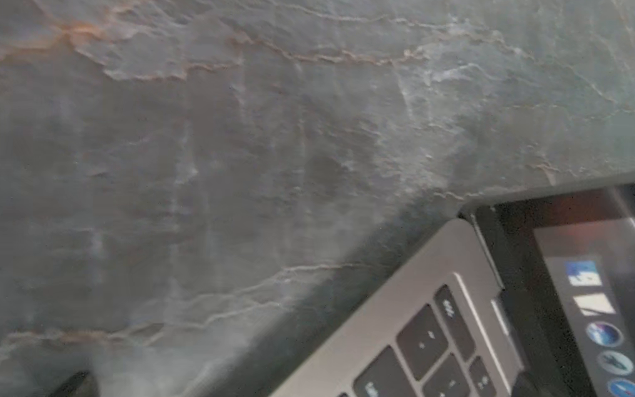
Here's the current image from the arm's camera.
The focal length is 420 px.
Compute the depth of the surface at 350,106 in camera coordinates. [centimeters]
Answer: 13.0 centimeters.
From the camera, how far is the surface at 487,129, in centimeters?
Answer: 16.2 centimeters.
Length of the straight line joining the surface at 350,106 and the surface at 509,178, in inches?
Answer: 3.1 inches.
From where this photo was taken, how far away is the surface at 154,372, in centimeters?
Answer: 10.5 centimeters.
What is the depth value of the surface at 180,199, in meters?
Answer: 0.105 meters.
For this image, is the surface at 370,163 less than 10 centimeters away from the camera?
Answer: No.
